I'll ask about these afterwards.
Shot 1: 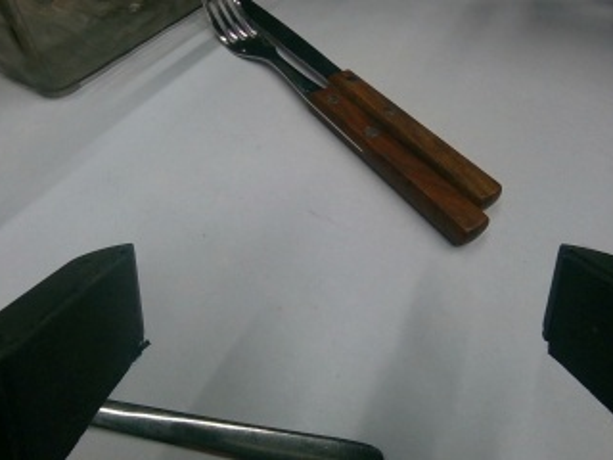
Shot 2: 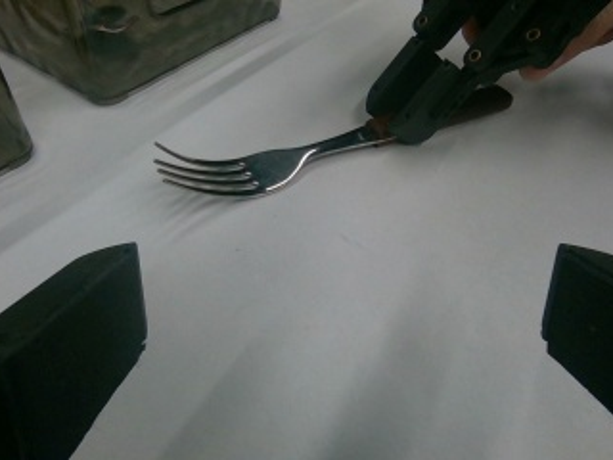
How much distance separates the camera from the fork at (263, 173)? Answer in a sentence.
From where the picture was taken, the fork at (263, 173) is about 0.181 m away.

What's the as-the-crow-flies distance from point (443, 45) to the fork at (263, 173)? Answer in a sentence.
The real-world distance between point (443, 45) and the fork at (263, 173) is approximately 0.115 m.

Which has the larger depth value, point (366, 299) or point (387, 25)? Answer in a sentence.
Between point (366, 299) and point (387, 25), the one lying at greater depth is point (387, 25).

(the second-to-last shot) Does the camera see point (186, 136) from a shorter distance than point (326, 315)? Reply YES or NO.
NO

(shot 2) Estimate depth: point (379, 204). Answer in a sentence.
In camera coordinates, point (379, 204) has a depth of 0.182 m.

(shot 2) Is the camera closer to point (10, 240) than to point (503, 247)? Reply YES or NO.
YES

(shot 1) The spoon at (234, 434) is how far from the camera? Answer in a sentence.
The spoon at (234, 434) is at a depth of 0.113 m.

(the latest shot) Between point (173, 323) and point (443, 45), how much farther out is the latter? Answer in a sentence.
The distance from the camera to point (443, 45) minus the distance to point (173, 323) comes out to 0.074 m.

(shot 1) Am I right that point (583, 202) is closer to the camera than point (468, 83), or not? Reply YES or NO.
YES

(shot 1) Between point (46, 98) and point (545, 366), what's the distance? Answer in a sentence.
The distance separating point (46, 98) and point (545, 366) is roughly 0.229 m.

